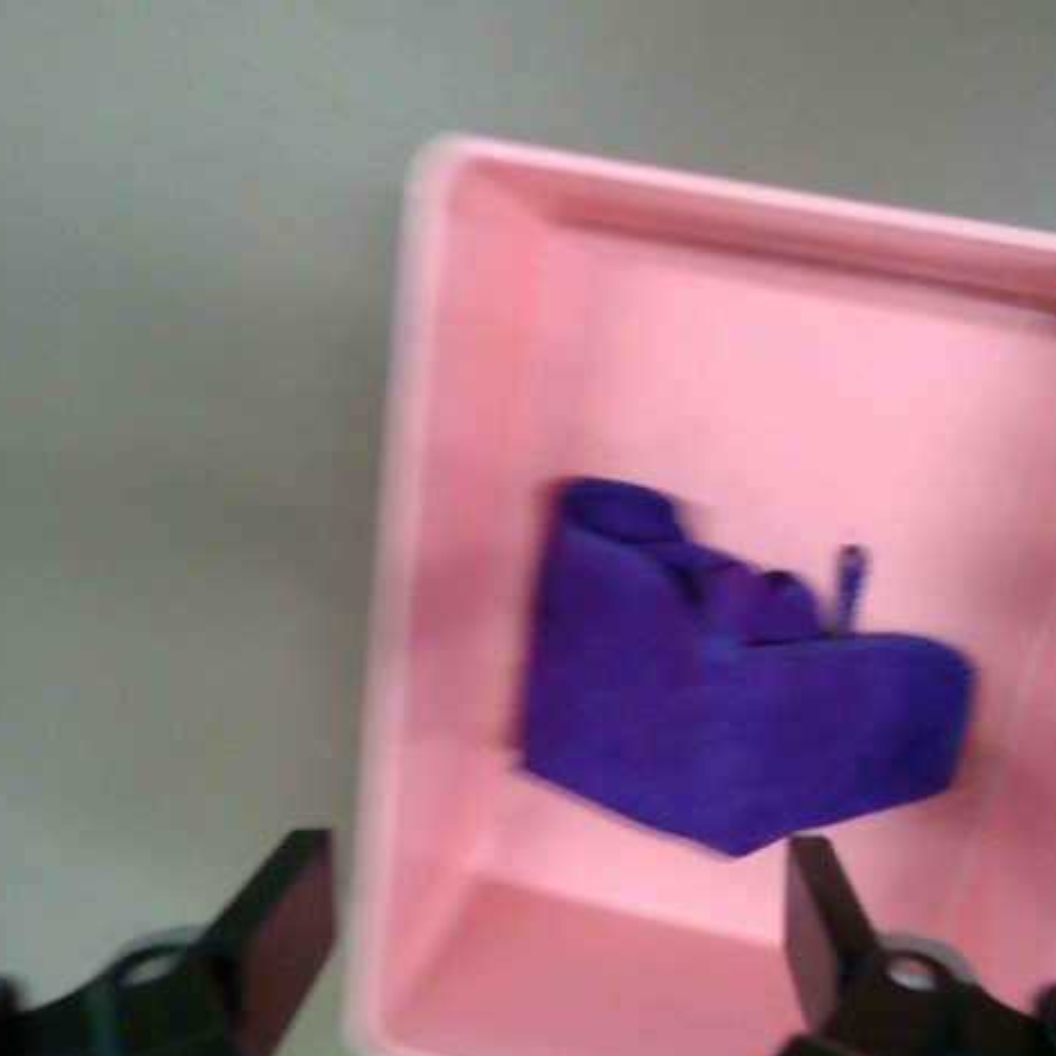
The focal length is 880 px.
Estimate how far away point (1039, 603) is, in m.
0.34
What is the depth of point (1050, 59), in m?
0.29
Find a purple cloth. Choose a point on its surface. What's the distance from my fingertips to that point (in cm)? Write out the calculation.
Where the fingertips would meet: pixel (568, 863), depth ≈ 16.4 cm
Purple cloth: pixel (698, 705), depth ≈ 32.6 cm
Forward = object depth − fingertip depth = 32.6 − 16.4 = 16.2 cm
Right of the fingertips ≈ 3.8 cm
Down from the fingertips ≈ 0.0 cm
Total distance = √(forward² + right² + down²) = √(16.2² + 3.8² + 0.0²) = 16.6 cm
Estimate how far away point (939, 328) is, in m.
0.32
